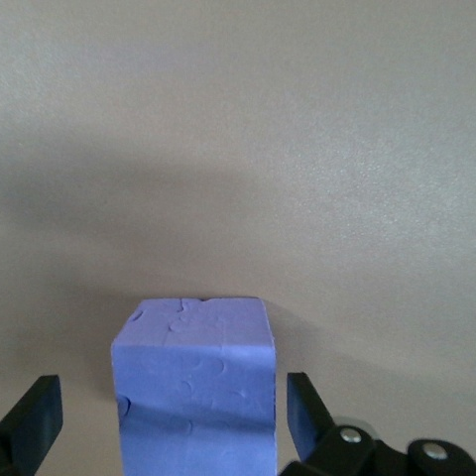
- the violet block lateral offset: Right 0.8 centimeters.
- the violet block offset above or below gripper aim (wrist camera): Up 2.1 centimeters.
